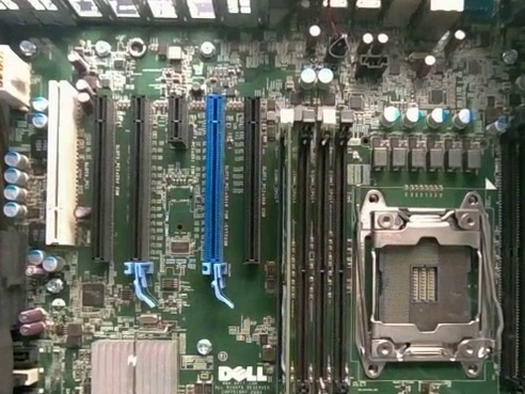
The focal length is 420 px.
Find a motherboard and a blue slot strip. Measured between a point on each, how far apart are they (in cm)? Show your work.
Motherboard: pixel (320, 209), depth ~ 23.4 cm
Blue slot strip: pixel (213, 266), depth ~ 22.3 cm
Difference across the image ~ 6.6 cm
Depth difference = 23.4 - 22.3 = 1.1 cm
Total distance = sqrt(difference across the image**2 + depth difference**2) = sqrt(6.6**2 + 1.1**2) = 6.7 cm
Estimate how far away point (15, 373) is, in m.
0.223
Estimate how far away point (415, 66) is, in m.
0.238
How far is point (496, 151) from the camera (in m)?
0.238
